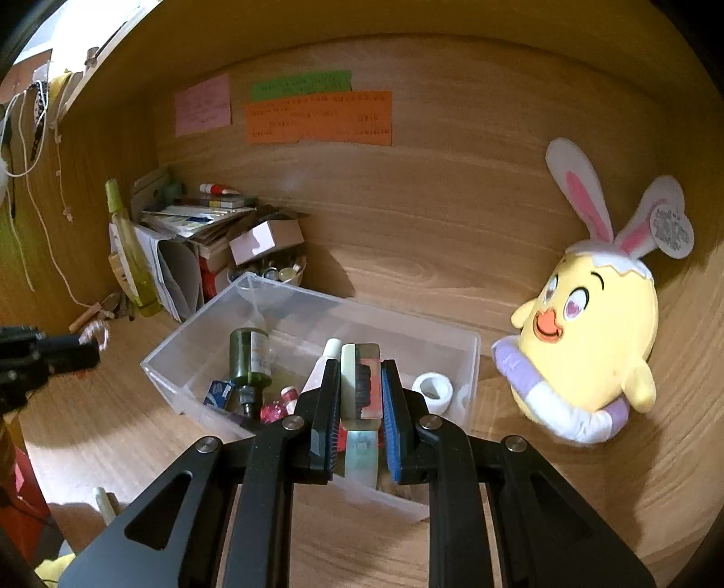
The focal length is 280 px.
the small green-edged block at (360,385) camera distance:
10.7 cm
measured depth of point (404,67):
21.3 cm
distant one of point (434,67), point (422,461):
Point (434,67)
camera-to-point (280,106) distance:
28.3 cm
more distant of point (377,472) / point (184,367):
Point (184,367)
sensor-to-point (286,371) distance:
28.9 cm
